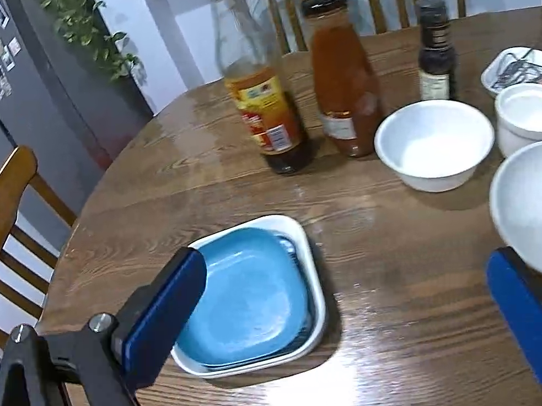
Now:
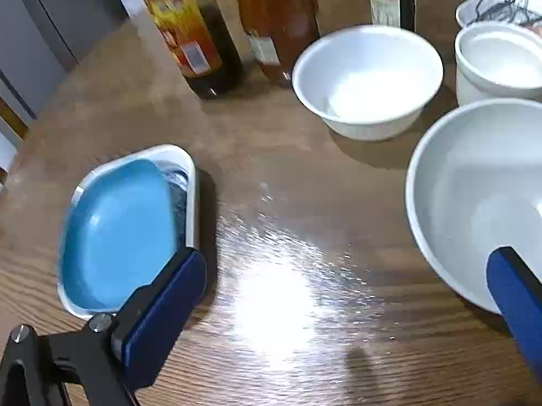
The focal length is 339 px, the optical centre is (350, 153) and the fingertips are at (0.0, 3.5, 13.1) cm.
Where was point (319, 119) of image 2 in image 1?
[399, 181]
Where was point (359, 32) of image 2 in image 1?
[419, 106]
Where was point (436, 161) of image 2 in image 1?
[506, 196]
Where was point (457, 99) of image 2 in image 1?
[500, 147]
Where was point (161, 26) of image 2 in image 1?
[247, 110]
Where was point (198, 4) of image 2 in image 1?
[282, 90]
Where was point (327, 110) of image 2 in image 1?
[408, 172]
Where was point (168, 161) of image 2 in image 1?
[271, 228]
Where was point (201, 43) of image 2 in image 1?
[286, 125]
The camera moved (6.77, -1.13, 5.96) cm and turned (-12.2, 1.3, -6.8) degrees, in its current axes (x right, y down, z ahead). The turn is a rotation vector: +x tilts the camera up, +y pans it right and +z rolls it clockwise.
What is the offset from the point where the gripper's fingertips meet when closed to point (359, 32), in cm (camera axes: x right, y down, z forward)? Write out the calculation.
Match in image 1: (419, 106)
Lens distortion: small
Without the rotation = (419, 106) rotated by (12.2, -1.3, 6.8) degrees = (424, 38)
Disparity in x = 424 - 359 = 65 px
Pixels from centre = 424 - 350 = 74 px
Depth = (focal length * move right - pixels from centre * move ahead) / disparity = (339 * 6.77 - 74 * 5.96) / 65 = (2295.03 - 441.04) / 65 = 1853.99 / 65 = 28.5 cm
Right of the camera: about 0.7 cm
Down from the camera: about -10.8 cm
Offset = (right, down, depth) - fingertips = (0.7, -10.8, 28.5) - (0.0, 3.5, 13.1) = (0.7, -14.3, 15.4) cm
Between the fingers? no
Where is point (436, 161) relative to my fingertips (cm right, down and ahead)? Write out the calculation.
Match in image 1: (506, 196)
Lens distortion: too large to triangulate
Depth by eye: about 20.5 cm
Right of the camera = (x - centre x) * depth / focal length = (436 - 350) * 20.5 / 339 = 5.2 cm
Down from the camera = (y - centre y) * depth / focal length = (161 - 153) * 20.5 / 339 = 0.5 cm
Offset = (right, down, depth) - fingertips = (5.2, 0.5, 20.5) - (0.0, 3.5, 13.1) = (5.2, -3.0, 7.4) cm
Between the fingers? no
